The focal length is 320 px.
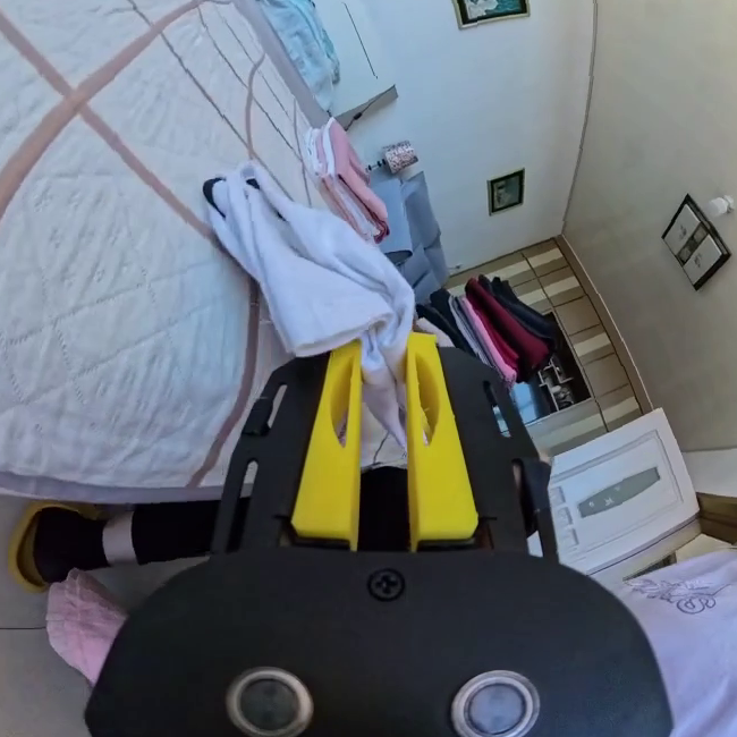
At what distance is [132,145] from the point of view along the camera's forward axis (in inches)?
5.69

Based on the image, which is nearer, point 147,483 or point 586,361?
point 147,483

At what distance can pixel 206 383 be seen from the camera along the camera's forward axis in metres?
0.211

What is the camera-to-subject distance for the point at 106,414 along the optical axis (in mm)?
145

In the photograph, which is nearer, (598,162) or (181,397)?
(181,397)

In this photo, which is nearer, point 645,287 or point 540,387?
point 645,287

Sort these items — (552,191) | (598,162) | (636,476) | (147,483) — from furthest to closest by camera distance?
(552,191) → (598,162) → (636,476) → (147,483)

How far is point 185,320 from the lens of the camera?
0.625 ft

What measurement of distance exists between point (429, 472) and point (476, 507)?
1.4 centimetres

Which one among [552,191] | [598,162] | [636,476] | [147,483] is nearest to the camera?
[147,483]

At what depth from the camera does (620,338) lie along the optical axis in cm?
339.6

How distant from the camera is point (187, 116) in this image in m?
0.214

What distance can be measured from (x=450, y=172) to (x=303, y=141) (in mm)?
2686

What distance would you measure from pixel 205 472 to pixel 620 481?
2774 millimetres

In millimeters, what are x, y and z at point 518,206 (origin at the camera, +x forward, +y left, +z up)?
(3391, -1888, 1988)

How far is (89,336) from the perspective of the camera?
0.127 metres

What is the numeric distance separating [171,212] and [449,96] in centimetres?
290.7

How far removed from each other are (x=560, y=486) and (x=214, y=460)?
2568 millimetres

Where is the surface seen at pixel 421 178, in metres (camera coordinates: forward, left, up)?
(2.653, -0.499, 1.785)

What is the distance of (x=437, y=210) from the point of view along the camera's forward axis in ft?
10.666

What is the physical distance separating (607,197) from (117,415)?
4143 mm

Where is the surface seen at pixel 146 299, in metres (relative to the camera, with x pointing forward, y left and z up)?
(0.160, 0.132, 0.038)

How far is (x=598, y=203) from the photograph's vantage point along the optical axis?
2.791m
